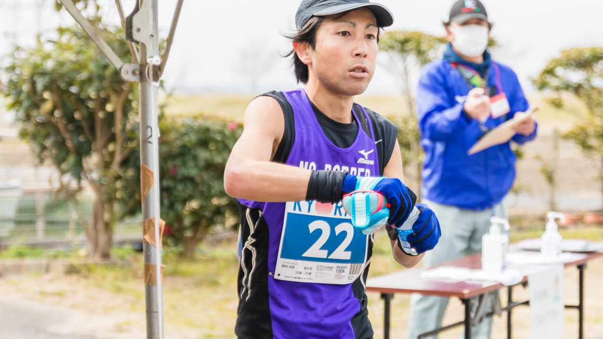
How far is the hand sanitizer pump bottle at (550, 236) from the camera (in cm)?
590.6
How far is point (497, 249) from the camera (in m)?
5.152
